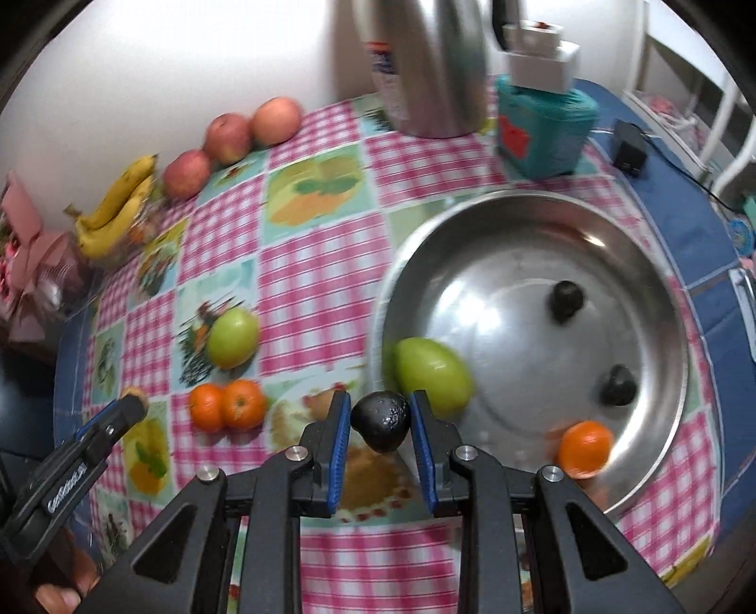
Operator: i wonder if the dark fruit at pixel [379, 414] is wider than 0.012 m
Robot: yes
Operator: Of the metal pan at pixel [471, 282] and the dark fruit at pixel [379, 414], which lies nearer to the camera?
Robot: the dark fruit
